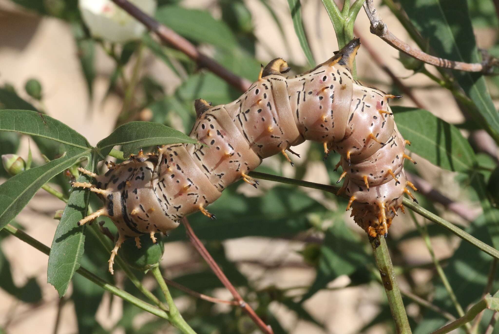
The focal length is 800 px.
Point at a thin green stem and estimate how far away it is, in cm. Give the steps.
Position in the image: (90, 275)
Opposite edges: (5, 227), (168, 318)
Span in pixels = √((168 - 5)² + (318 - 227)²) = 187 px
Real span ≈ 4.1 cm
Depth = focal length × real span / span in pixels = 800 × 4.1 / 187 = 17.5 cm
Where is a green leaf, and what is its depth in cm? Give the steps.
Position in the image: (255, 215)
Opposite edges: (172, 231), (322, 206)
Span in pixels = √((322 - 172)² + (231 - 206)²) = 152 px
Real span ≈ 4.8 cm
Depth = focal length × real span / span in pixels = 800 × 4.8 / 152 = 25.3 cm
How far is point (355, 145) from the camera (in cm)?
17.9
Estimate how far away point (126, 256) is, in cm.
17.9
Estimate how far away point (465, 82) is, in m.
0.208
